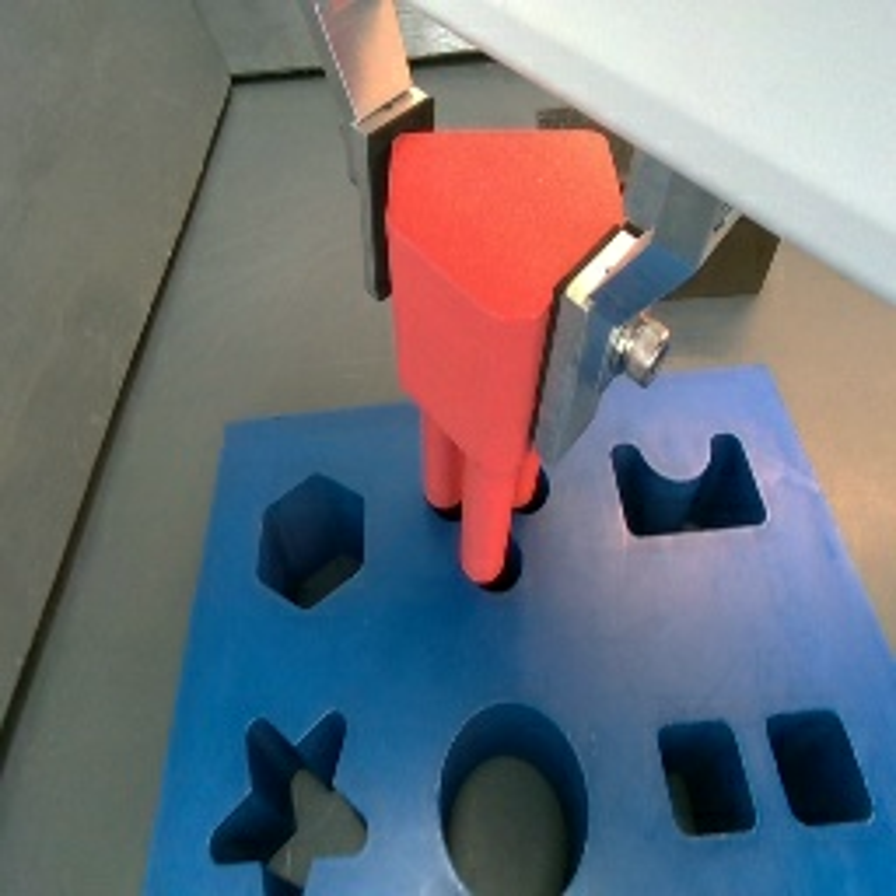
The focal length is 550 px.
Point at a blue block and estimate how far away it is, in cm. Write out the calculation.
Location: (691, 656)
Edge pixels: (190, 631), (876, 631)
Size in pixels = 876 - 190 = 686 px
True size ≈ 22.5 cm
Depth = focal length · true size / size in pixels = 550 · 22.5 / 686 = 18.0 cm
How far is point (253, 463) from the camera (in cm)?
22.1
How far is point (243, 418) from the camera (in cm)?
29.7
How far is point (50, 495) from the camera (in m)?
0.258
